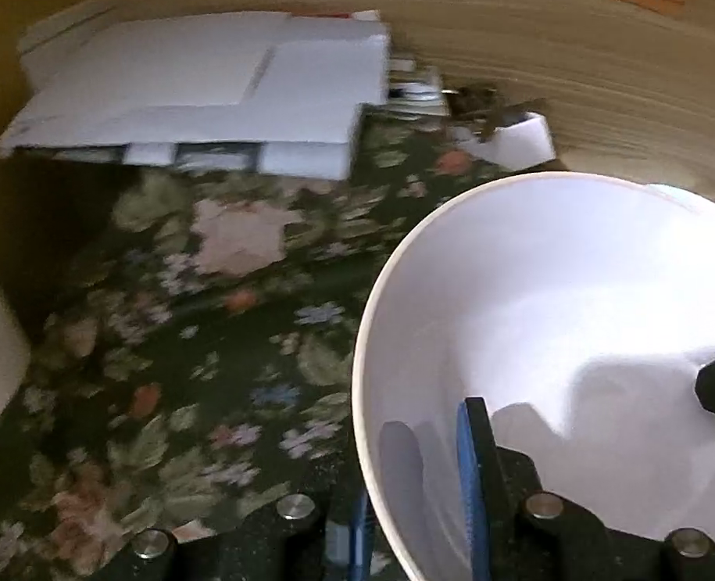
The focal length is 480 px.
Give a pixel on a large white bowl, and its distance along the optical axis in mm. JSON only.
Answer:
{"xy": [579, 320], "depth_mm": 138}

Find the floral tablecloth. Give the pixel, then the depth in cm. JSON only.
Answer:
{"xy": [173, 336], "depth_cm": 26.8}

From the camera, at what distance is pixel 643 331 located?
5.36 inches

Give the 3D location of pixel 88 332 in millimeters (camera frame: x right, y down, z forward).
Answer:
(-153, 23, 240)

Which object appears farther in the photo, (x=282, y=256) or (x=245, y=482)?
(x=282, y=256)

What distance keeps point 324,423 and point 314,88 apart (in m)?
0.16

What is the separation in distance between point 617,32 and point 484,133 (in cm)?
15.2

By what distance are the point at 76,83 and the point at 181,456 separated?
213 mm

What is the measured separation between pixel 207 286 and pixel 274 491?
0.416 feet

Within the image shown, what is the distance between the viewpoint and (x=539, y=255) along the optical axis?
13.3 cm

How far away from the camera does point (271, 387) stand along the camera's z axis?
24.6cm

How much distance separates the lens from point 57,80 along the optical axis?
230 mm

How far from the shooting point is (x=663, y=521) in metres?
0.11

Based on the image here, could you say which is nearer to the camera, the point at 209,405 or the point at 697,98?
the point at 209,405

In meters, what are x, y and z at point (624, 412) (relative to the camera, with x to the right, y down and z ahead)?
(0.083, 0.039, 0.130)

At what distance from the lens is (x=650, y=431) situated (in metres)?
0.13

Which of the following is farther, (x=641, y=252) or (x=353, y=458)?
(x=641, y=252)

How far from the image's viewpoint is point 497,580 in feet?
0.20

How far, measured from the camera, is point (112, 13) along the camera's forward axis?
29.6 cm
